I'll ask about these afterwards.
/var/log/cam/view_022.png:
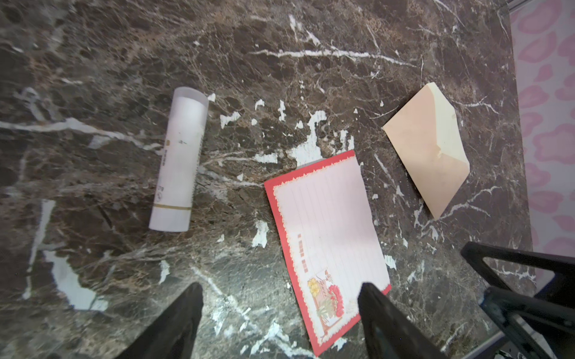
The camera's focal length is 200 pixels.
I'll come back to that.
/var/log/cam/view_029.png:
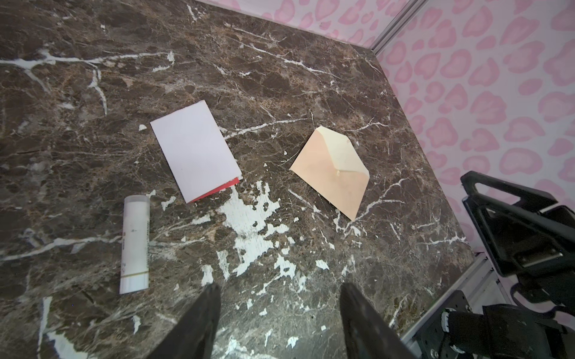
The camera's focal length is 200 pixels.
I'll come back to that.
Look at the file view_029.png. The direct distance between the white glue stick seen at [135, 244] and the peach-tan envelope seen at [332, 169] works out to 0.332 m.
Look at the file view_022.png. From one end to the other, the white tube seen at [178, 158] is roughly 0.096 m.
